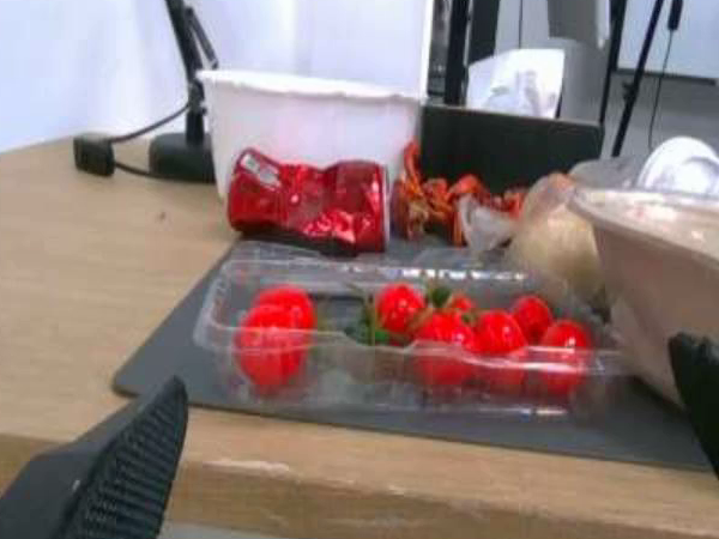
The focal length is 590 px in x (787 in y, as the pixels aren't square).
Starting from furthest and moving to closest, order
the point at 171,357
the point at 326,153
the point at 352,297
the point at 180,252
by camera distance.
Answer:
1. the point at 326,153
2. the point at 180,252
3. the point at 352,297
4. the point at 171,357

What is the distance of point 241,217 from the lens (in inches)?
17.90

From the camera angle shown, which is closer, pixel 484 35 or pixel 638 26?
pixel 484 35

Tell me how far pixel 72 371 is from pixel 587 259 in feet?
0.960

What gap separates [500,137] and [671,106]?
251.1 cm

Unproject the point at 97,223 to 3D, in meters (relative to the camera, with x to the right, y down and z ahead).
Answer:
(-0.208, -0.027, 0.474)

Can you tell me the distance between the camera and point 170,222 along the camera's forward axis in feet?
1.646

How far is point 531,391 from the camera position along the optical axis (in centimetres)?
25.1

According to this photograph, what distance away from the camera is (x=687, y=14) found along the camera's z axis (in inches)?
94.23

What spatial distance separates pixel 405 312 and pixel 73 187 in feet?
1.393

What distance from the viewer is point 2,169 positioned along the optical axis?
61.8 centimetres

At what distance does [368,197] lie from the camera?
0.436 m

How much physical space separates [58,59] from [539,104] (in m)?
0.668

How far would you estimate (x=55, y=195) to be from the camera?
21.39 inches

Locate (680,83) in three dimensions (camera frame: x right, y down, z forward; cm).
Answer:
(153.3, -66.1, 275.5)

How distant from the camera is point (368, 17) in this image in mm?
759

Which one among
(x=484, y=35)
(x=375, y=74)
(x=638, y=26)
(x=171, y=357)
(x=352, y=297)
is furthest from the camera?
(x=638, y=26)

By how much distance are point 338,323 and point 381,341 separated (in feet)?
0.098

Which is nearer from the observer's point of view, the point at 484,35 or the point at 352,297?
the point at 352,297

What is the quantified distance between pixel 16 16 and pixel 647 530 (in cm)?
92.9

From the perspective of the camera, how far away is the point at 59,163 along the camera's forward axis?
2.158 feet

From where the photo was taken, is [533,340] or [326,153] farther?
[326,153]

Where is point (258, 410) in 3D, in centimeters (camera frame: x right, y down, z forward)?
(-4.2, 4.5, 24.5)
